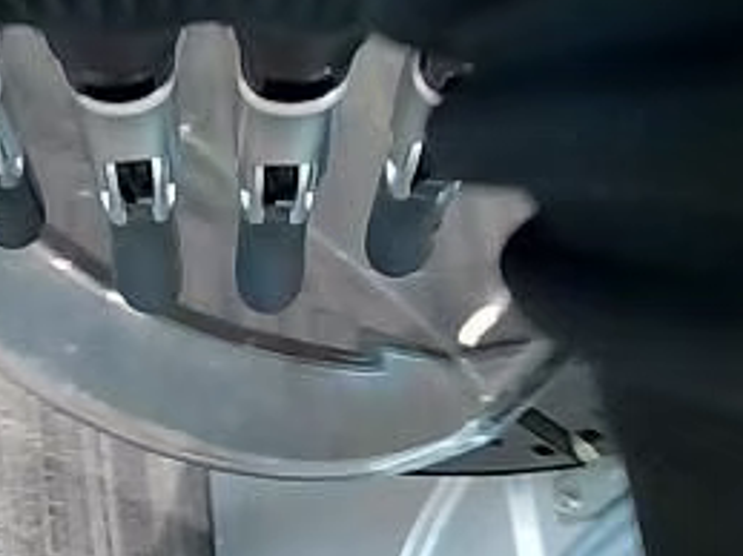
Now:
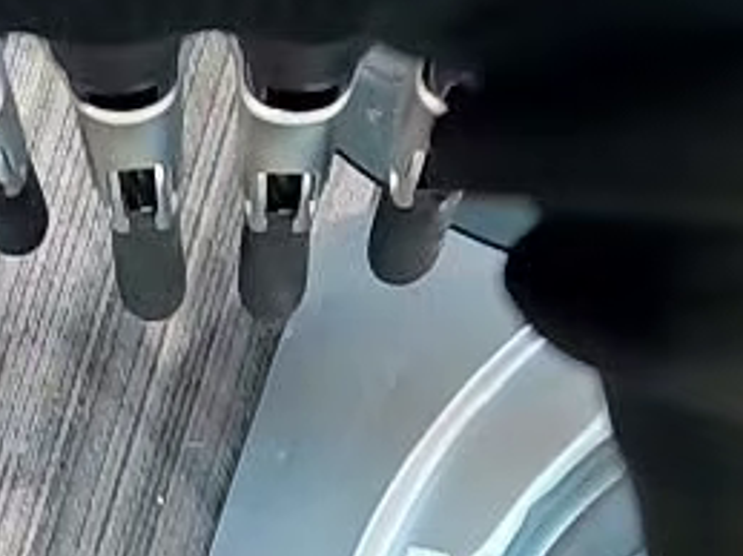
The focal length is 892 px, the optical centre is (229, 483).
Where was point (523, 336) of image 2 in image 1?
[429, 512]
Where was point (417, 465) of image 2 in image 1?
out of view
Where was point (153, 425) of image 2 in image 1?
out of view
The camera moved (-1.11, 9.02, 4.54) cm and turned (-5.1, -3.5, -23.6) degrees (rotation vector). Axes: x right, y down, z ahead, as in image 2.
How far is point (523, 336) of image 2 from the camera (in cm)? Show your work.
Same point in image 1: (429, 512)
Lens distortion: small
Corrected for the turn = (429, 512) rotated by (5.1, 3.5, 23.6) degrees = (472, 524)
Parallax in y = 524 − 336 = 188 px
Pixels from centre = 524 − 483 = 41 px
Depth = (focal length × move down − pixels from centre × move ahead) ÷ parallax = (892 × 9.02 − 41 × 4.54) ÷ 188 = (8045.84 − 186.14) ÷ 188 = 7859.7 ÷ 188 = 41.8 cm
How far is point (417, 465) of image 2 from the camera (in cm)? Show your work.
Same point in image 1: out of view, so can't triangulate
Depth ≈ 44.2 cm
